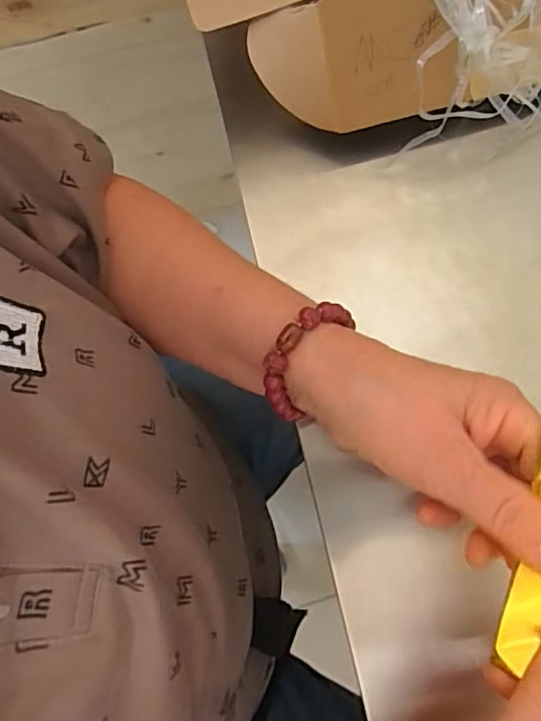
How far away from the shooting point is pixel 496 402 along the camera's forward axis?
235 mm

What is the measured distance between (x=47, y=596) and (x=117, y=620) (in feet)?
0.091

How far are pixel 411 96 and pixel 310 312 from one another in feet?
0.569

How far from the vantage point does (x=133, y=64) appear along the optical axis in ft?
2.330

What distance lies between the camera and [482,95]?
328 millimetres

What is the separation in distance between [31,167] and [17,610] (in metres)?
0.174

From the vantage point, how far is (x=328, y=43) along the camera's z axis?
297 mm

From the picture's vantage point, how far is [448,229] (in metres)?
0.339

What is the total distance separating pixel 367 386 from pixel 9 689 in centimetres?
15.5

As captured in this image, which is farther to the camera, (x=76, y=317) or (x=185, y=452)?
(x=185, y=452)

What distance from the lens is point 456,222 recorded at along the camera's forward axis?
0.340 m

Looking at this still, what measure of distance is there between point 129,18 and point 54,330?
1.741ft

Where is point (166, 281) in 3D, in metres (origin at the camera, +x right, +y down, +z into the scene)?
(-0.055, -0.045, 0.305)

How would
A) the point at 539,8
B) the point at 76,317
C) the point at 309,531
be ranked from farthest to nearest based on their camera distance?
the point at 309,531 > the point at 539,8 > the point at 76,317

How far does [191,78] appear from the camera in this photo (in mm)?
737

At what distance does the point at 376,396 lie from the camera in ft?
0.789

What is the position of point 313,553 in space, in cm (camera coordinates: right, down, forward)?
(8.2, 31.8, 103.5)

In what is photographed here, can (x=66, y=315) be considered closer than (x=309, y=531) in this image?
Yes

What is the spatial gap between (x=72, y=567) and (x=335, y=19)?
0.293 meters

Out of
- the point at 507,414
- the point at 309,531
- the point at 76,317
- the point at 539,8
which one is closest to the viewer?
the point at 507,414

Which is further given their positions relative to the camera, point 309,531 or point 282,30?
point 309,531

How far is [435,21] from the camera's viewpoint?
0.292 meters

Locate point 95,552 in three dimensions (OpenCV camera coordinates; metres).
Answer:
(-0.061, 0.066, 0.229)
